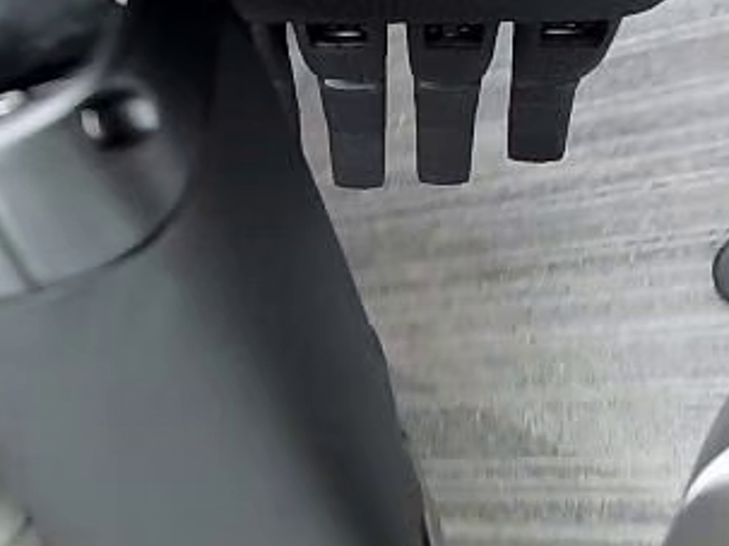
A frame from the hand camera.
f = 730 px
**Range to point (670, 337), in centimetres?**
Approx. 56.4 cm.

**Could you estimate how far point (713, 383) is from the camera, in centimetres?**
Approx. 55.2 cm.

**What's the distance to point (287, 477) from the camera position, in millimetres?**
Approx. 64 mm.

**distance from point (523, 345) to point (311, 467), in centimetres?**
Approx. 57.5 cm.

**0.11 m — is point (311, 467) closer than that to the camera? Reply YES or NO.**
YES.

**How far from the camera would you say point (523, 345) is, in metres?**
Approx. 0.621 m.

